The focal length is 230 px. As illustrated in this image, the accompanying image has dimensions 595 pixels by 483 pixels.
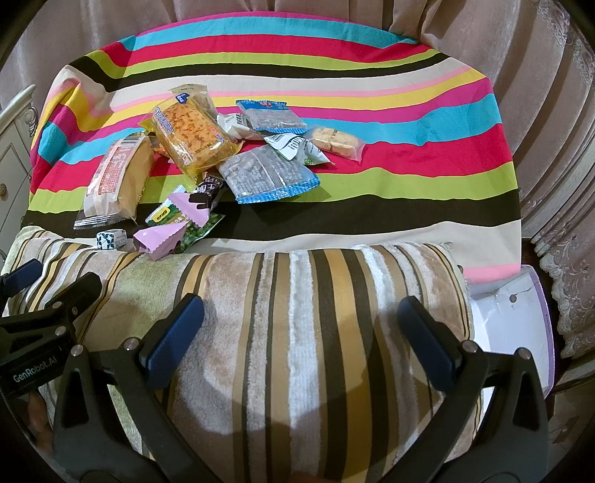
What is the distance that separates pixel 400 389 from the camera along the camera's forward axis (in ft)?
0.279

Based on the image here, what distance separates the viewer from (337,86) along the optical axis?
41.1 cm

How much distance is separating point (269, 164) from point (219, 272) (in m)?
0.132

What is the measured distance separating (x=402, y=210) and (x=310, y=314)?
20.6 centimetres

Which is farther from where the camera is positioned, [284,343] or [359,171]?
[359,171]

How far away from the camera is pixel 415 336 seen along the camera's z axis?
0.086 metres

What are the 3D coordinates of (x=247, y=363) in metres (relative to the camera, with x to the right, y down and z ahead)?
(-0.024, 0.059, 0.093)

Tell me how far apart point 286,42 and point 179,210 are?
0.494 m

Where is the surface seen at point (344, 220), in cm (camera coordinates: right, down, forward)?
(4.8, -1.8, 23.9)

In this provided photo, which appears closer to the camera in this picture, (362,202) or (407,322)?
(407,322)

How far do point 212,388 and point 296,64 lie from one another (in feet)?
1.859

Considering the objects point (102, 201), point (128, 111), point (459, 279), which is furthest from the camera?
point (128, 111)

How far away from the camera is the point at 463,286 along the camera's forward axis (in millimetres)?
122

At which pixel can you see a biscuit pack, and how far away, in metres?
[336, 141], 0.274 metres

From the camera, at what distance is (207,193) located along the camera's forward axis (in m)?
0.189

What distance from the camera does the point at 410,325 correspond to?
0.093 meters

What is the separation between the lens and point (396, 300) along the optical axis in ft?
0.363

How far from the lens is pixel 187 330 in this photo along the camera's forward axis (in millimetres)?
90
